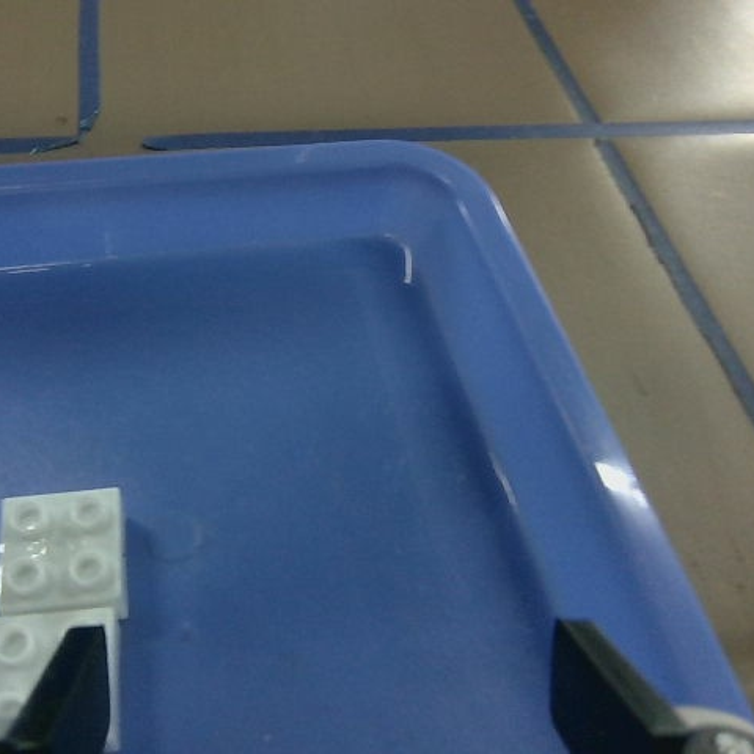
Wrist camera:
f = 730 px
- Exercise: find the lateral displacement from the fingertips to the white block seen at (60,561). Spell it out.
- Sixty-eight millimetres left.
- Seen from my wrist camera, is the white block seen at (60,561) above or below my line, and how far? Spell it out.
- Four millimetres up.
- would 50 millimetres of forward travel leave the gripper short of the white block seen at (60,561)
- No.
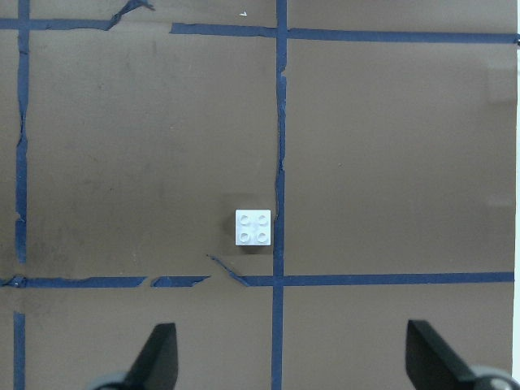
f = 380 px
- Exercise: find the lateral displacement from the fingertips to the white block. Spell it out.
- Twenty-one millimetres left.
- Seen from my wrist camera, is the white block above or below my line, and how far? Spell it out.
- Thirteen millimetres up.
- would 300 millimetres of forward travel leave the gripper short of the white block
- No.
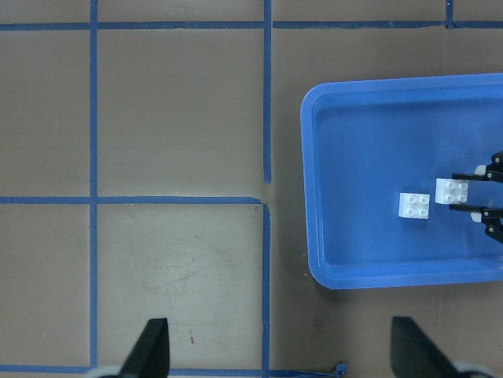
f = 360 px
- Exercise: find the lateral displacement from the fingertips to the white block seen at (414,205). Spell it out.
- One hundred ninety-six millimetres right.
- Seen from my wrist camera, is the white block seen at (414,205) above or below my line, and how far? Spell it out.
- Two millimetres up.
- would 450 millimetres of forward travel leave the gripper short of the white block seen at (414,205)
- No.
